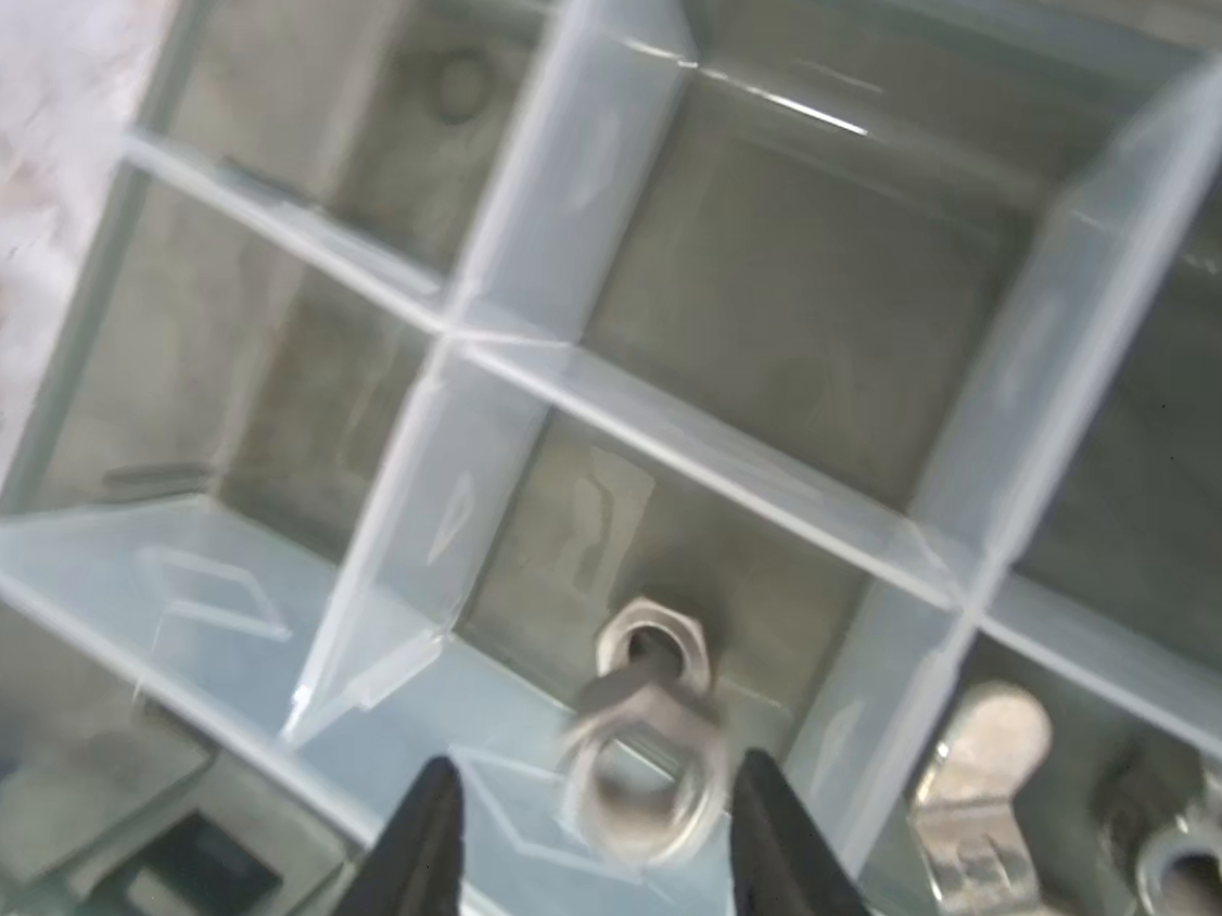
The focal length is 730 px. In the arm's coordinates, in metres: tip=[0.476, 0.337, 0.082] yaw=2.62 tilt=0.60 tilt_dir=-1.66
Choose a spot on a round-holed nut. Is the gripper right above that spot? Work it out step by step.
Round-holed nut: at (1201, 894)
Where the gripper would land: (658, 700)
Gap right in the image ≈ 0.084 m
Gap up in the image ≈ -0.021 m
Image right, in the arm's axes = (cos(yaw), sin(yaw)) = (cos(2.62), sin(2.62)) = (-0.867, 0.498)
Image up, in the arm's axes = (-sin(yaw), cos(yaw)) = (-0.498, -0.867)
Move = gap right × image right + gap up × image up = 0.084 × (-0.867, 0.498) + (-0.021) × (-0.498, -0.867) = (-0.062, 0.060) m
New position = tip + move = (0.476, 0.337) + (-0.062, 0.060) = (0.414, 0.397) m
Length of the move = √((-0.062)² + 0.060²) = 0.086 m
Lined up (within 0.02 m)? 0.086 ≥ 0.02, so no
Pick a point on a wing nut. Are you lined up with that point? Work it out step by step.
Wing nut: at (992, 814)
Where the gripper would land: (658, 700)
Gap right in the image ≈ 0.054 m
Gap up in the image ≈ -0.014 m
Image right, in the arm's axes = (cos(yaw), sin(yaw)) = (cos(2.62), sin(2.62)) = (-0.867, 0.498)
Image up, in the arm's axes = (-sin(yaw), cos(yaw)) = (-0.498, -0.867)
Move = gap right × image right + gap up × image up = 0.054 × (-0.867, 0.498) + (-0.014) × (-0.498, -0.867) = (-0.040, 0.039) m
New position = tip + move = (0.476, 0.337) + (-0.040, 0.039) = (0.436, 0.376) m
Length of the move = √((-0.040)² + 0.039²) = 0.056 m
Lined up (within 0.02 m)? 0.056 ≥ 0.02, so no
